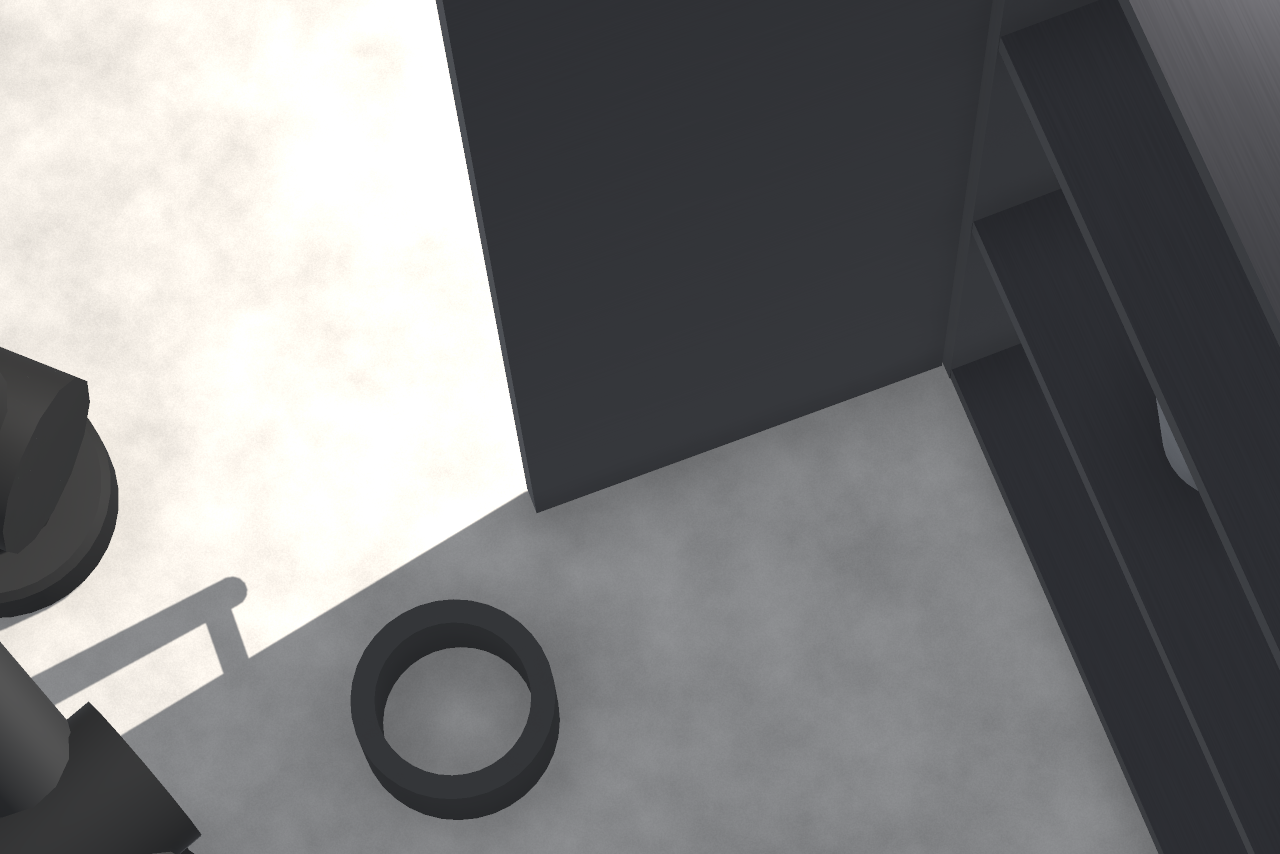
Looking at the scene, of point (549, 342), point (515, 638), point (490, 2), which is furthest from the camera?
point (515, 638)

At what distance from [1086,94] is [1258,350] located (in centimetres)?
12.6

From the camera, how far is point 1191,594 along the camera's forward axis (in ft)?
5.79

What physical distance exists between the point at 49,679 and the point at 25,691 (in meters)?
0.47

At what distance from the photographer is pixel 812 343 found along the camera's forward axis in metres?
1.93

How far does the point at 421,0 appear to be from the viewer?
6.917 feet

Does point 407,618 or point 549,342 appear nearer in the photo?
point 549,342

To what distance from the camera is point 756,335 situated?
1.88 meters

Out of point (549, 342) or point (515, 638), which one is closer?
point (549, 342)

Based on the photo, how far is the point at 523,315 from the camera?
5.713 ft

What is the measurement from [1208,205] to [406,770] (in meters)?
0.54

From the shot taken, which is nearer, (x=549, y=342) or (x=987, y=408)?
(x=549, y=342)

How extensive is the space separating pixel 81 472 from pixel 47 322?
0.333 ft

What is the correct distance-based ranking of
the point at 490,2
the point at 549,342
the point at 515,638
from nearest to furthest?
1. the point at 490,2
2. the point at 549,342
3. the point at 515,638

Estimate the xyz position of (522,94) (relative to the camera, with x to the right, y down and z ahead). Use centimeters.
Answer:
(-4.4, -12.5, 151.5)

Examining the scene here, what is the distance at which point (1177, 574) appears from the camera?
1.77 m

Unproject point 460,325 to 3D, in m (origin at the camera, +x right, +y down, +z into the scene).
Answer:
(-0.092, -0.052, 2.053)

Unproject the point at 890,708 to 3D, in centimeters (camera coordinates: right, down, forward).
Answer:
(12.4, 13.9, 198.6)

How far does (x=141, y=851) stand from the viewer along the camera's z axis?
1541 millimetres

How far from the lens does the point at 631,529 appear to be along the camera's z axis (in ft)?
6.62

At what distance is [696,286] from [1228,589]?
27.0cm

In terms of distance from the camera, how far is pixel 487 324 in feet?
6.73

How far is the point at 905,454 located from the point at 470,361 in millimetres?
226
